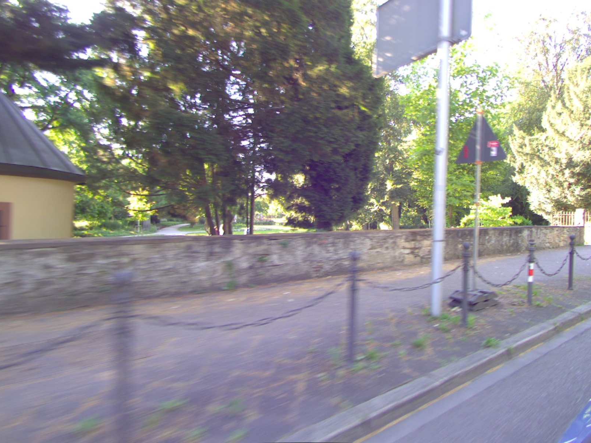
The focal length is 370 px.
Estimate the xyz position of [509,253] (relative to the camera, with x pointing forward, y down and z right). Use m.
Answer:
(11.66, 1.01, 6.95)

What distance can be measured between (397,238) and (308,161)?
323cm

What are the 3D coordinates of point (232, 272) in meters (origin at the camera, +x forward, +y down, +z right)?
(6.25, 0.84, -1.06)

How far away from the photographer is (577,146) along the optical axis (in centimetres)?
2021

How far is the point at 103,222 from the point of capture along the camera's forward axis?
4739 centimetres

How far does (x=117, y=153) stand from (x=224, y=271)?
13.5m

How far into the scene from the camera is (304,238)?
7150 millimetres

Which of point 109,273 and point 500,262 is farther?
point 500,262

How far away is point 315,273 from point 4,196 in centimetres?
671

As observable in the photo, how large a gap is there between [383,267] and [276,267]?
290cm

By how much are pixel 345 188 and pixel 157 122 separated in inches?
220

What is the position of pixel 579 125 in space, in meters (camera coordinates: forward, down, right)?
(19.24, -5.00, 15.32)

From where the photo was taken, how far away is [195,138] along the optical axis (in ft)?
23.1

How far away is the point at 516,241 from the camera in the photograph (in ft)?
40.9

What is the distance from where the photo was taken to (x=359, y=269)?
8037 millimetres

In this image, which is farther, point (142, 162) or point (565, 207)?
point (565, 207)

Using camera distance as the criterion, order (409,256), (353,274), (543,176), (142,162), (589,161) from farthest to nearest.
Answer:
(543,176), (589,161), (142,162), (409,256), (353,274)

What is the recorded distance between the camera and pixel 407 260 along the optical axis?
8.99 meters

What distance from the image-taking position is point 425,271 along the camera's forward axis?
8.12m

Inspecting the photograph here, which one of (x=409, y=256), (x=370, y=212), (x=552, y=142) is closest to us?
(x=409, y=256)

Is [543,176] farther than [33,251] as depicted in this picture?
Yes

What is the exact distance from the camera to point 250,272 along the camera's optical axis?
6457mm

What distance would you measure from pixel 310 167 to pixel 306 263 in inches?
146
